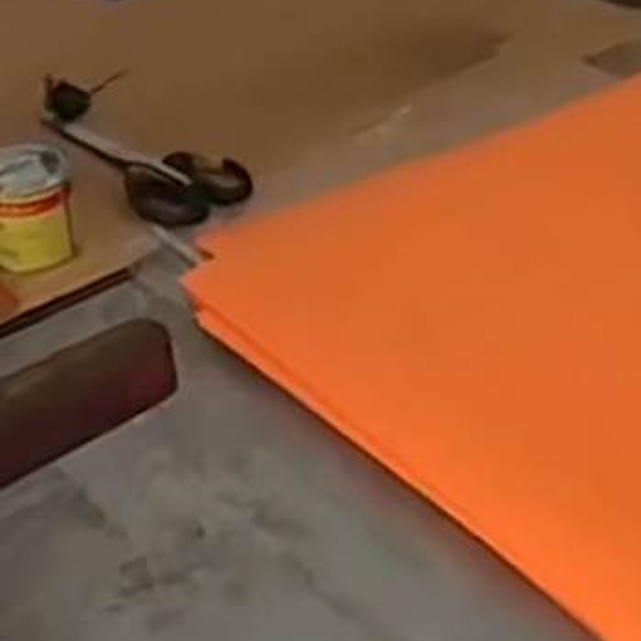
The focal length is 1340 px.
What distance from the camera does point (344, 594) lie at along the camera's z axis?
1.981 ft

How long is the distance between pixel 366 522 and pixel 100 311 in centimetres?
23.6

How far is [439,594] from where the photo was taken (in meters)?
0.60

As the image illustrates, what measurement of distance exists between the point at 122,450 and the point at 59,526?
0.186ft

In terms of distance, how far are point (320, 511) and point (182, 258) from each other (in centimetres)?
21.7

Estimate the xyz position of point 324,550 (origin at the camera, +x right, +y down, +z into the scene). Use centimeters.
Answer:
(0.0, 10.2, 62.5)

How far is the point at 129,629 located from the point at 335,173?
0.38 meters

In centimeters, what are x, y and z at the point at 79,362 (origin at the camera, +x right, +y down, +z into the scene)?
(-9.1, 1.6, 50.9)

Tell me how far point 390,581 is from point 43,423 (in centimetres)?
18.5

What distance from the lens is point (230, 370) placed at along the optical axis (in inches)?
28.45

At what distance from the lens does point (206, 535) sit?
24.86 inches

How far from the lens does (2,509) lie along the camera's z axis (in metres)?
0.64

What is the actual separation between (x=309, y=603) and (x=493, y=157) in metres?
0.37

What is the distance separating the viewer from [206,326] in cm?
74.1

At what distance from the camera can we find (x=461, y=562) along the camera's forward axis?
2.018 feet

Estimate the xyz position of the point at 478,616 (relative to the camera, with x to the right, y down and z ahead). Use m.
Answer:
(0.064, 0.122, 0.593)

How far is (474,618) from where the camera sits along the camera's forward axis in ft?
1.94

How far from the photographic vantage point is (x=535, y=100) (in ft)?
3.22
